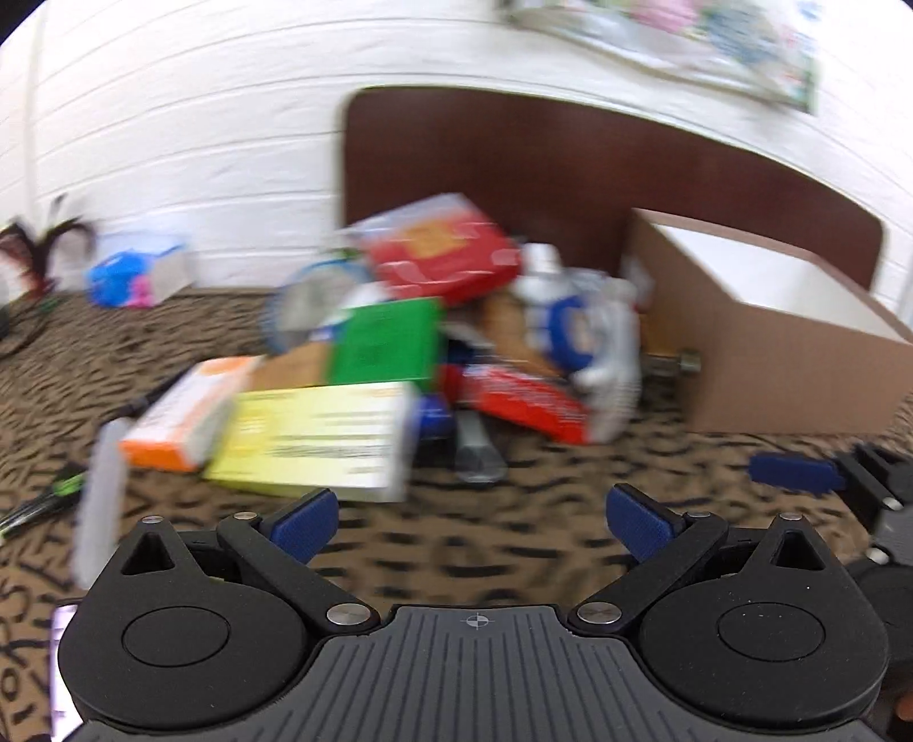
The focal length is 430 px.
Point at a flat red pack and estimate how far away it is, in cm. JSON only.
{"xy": [525, 402], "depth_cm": 28.4}
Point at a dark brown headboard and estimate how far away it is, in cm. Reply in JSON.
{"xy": [571, 154], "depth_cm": 43.3}
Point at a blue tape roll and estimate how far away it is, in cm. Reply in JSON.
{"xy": [566, 333], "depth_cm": 29.1}
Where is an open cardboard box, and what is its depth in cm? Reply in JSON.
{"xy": [788, 365], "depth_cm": 26.9}
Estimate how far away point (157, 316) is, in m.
0.415
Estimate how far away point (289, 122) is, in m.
0.415
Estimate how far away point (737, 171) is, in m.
0.422
